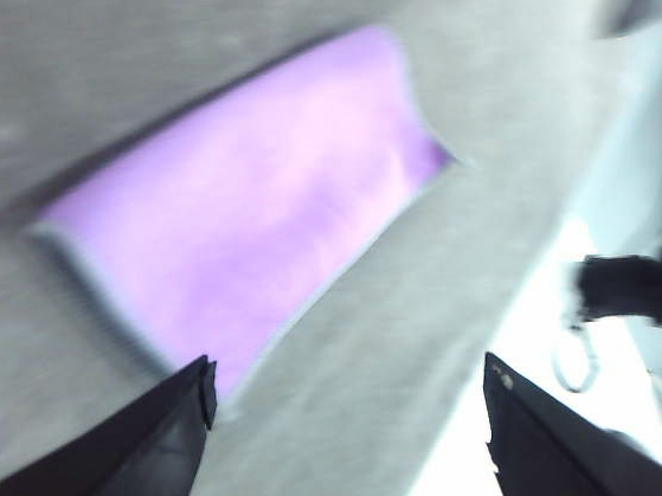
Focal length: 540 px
Input: What's the camera depth reading for the point at (611, 380)? Reply in plain English.
Output: Somewhere near 0.588 metres.
Input: I'd like the distance from the camera to the point at (154, 477). Reply in plain English.
Output: Roughly 0.093 metres from the viewpoint.
Input: What's the 3D distance the point at (38, 44) to the point at (154, 477)? Reply in plain English.
Output: It comes to 0.209 metres.
Input: Estimate depth: the point at (38, 44). Reply in plain English.
Output: Looks like 0.232 metres.
Input: Tell me the distance from the camera to the point at (537, 155). Reply in plain English.
Output: Looks like 0.532 metres.
